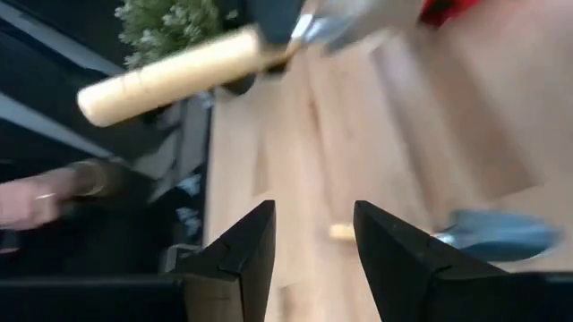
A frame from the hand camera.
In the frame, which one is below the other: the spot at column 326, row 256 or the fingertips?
the spot at column 326, row 256
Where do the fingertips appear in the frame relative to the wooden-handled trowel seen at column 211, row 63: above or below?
below
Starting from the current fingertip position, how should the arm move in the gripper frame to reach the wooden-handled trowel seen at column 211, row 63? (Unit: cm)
left by 4.3 cm / up by 5.1 cm / forward by 2.8 cm
